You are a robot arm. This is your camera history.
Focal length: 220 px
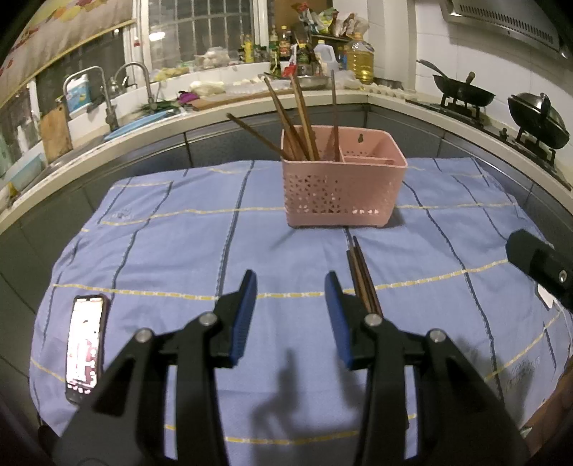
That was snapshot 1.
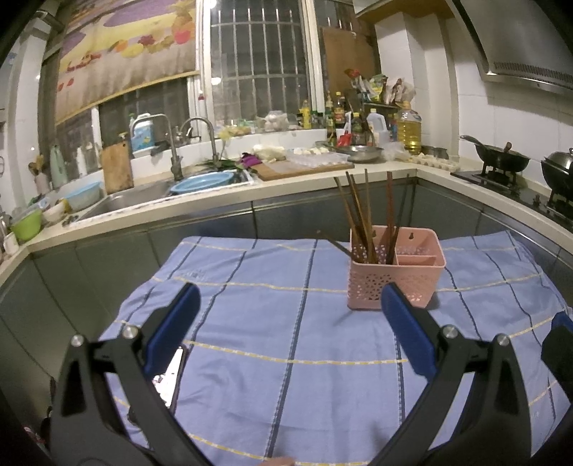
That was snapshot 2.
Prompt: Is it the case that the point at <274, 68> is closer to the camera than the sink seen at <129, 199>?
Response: no

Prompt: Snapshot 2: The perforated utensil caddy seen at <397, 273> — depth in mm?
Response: 303 mm

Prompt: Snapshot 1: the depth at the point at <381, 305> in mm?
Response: 220 mm

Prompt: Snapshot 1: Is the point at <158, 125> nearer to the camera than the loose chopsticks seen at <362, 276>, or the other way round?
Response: the loose chopsticks seen at <362, 276>

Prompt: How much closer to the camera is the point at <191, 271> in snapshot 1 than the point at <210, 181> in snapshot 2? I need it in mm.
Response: 568 mm

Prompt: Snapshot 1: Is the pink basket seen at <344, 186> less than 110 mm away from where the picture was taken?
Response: no

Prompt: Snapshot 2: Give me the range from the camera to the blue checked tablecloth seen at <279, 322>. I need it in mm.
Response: 341 mm

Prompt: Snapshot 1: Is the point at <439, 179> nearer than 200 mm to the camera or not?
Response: no

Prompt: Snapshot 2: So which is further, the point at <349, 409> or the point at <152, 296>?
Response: the point at <152, 296>

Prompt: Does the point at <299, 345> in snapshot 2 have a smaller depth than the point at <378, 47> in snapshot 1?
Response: yes

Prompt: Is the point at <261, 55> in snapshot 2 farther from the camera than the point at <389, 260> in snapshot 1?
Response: yes

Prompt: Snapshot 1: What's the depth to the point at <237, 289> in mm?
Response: 239 mm

